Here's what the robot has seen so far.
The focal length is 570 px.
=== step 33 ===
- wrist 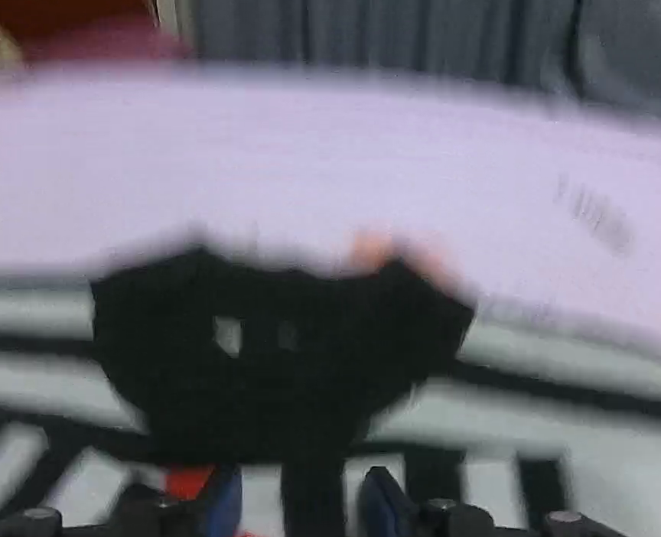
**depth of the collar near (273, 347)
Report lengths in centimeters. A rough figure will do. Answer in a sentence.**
The collar near (273, 347) appears at a camera distance of 21 centimetres.

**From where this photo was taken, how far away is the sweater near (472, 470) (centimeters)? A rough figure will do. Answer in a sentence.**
Along the camera's viewing axis, the sweater near (472, 470) is 15 centimetres out.

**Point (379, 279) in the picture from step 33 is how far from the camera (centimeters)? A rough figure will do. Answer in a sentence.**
From where the picture was taken, point (379, 279) in the picture from step 33 is about 24 centimetres away.

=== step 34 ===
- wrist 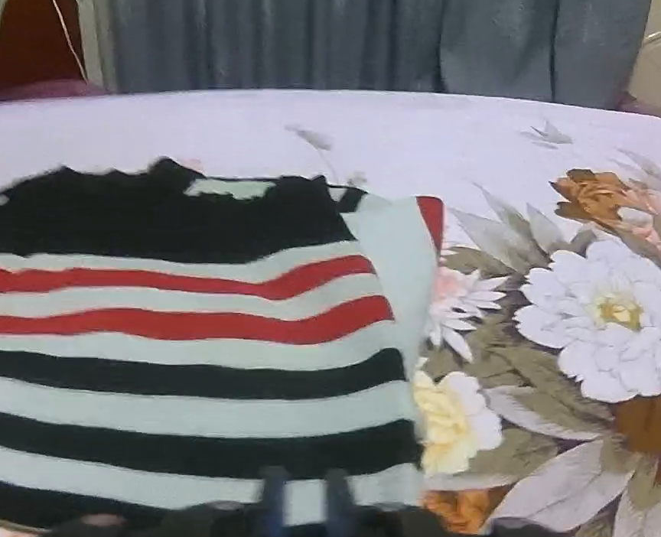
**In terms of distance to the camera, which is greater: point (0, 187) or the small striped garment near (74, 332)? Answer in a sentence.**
From the camera's viewpoint, the farther of point (0, 187) and the small striped garment near (74, 332) is point (0, 187).

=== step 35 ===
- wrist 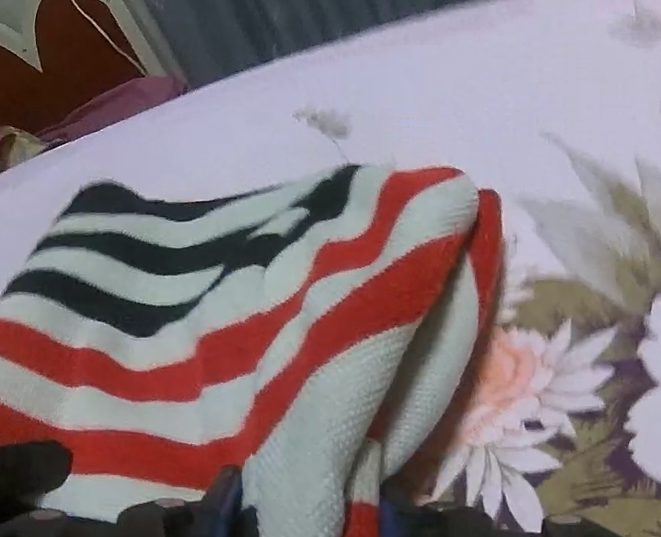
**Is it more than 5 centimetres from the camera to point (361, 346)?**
yes

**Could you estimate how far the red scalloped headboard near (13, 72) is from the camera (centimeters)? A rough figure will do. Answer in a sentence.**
The z-distance from the camera to the red scalloped headboard near (13, 72) is 156 centimetres.

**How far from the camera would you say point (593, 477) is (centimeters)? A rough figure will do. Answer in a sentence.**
Looking through the camera, point (593, 477) is about 14 centimetres away.

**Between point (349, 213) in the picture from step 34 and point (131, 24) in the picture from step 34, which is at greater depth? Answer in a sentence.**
Measured from the camera, the farther of point (349, 213) in the picture from step 34 and point (131, 24) in the picture from step 34 is point (131, 24) in the picture from step 34.

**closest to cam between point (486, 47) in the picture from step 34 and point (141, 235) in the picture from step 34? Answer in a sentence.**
Point (486, 47) in the picture from step 34 and point (141, 235) in the picture from step 34 differ in depth, and the closer of them is point (141, 235) in the picture from step 34.

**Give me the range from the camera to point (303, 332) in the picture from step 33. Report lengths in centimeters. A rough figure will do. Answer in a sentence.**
Looking through the camera, point (303, 332) in the picture from step 33 is about 21 centimetres away.

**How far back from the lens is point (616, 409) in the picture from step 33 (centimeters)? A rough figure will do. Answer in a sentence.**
The camera sees point (616, 409) in the picture from step 33 at a depth of 19 centimetres.

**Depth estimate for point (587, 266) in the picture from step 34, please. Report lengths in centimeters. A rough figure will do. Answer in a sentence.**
Point (587, 266) in the picture from step 34 lies at roughly 32 centimetres from the camera.

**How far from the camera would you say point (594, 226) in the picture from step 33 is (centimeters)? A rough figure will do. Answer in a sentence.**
Point (594, 226) in the picture from step 33 is at a depth of 28 centimetres.

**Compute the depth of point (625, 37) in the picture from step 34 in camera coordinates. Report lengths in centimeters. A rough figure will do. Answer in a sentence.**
Point (625, 37) in the picture from step 34 is at a depth of 132 centimetres.

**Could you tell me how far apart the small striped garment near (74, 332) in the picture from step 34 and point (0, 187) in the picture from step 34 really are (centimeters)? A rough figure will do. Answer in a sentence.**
The 3D distance between the small striped garment near (74, 332) in the picture from step 34 and point (0, 187) in the picture from step 34 comes to 23 centimetres.

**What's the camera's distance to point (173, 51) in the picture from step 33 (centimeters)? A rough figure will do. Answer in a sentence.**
Seen from the camera, point (173, 51) in the picture from step 33 lies at a depth of 136 centimetres.

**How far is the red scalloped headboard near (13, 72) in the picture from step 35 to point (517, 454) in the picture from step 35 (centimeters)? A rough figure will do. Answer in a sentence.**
Between the red scalloped headboard near (13, 72) in the picture from step 35 and point (517, 454) in the picture from step 35, the distance is 190 centimetres.

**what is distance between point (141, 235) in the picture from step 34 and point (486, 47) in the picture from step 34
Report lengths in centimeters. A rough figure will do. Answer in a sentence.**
Point (141, 235) in the picture from step 34 and point (486, 47) in the picture from step 34 are 133 centimetres apart.

